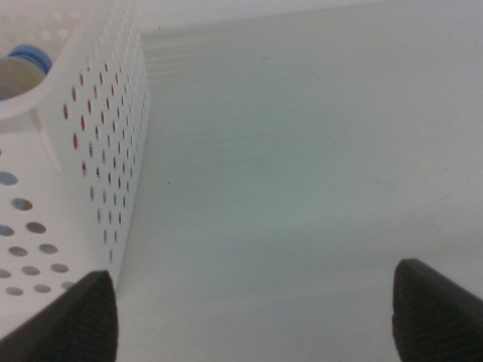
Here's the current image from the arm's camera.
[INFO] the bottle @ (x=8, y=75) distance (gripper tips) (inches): 10.2
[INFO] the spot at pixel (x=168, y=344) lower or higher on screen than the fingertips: lower
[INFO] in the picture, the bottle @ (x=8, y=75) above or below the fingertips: above
